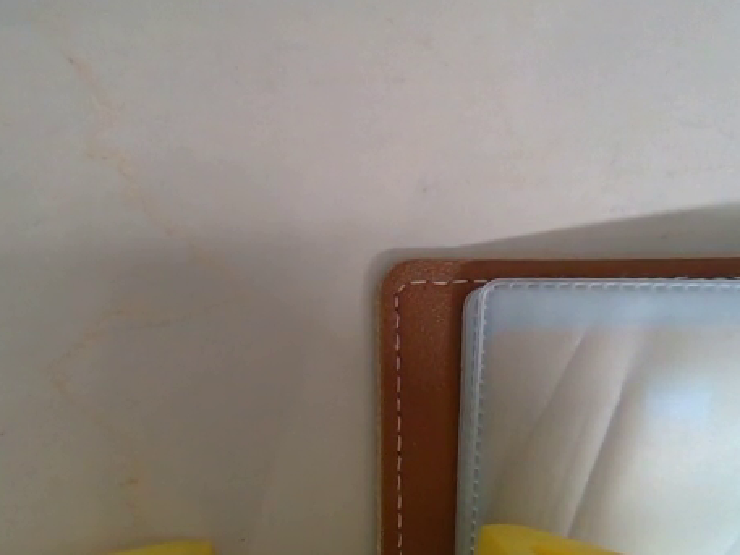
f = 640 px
Depth estimate for the pocket located at x=653, y=416, please. I need it in mm. Just the number. Answer: 99
Find out if the spot at x=51, y=133 is farther than 100 mm from the camera Answer: Nope
What distance separates the spot at x=190, y=376 from the camera? I need it in mm. Just the number. Answer: 81
Find the depth of the spot at x=701, y=321. I need it in mm. Just the number. Answer: 98
